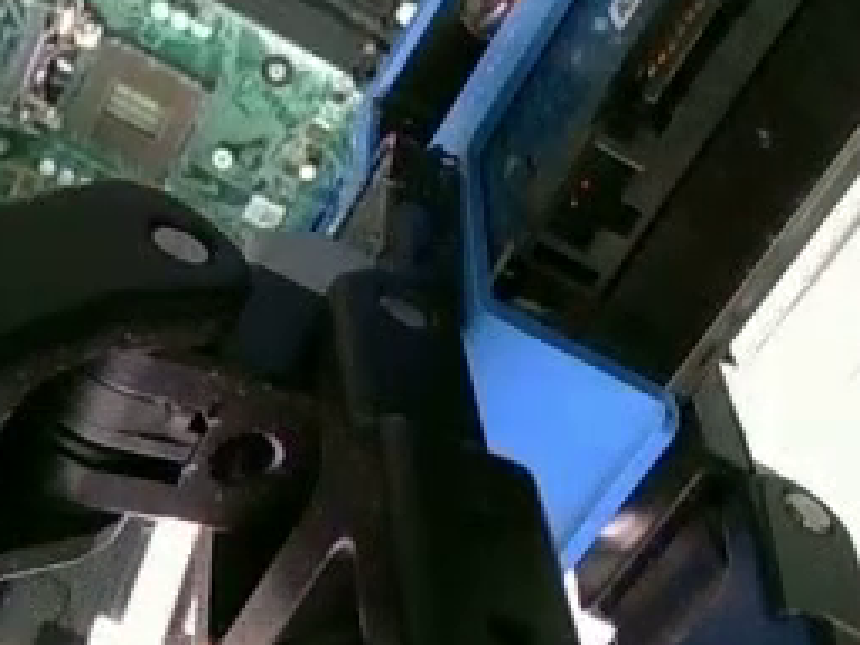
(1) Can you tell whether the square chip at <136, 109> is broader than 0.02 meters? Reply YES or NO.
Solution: YES.
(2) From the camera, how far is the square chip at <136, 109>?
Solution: 47.3 centimeters.
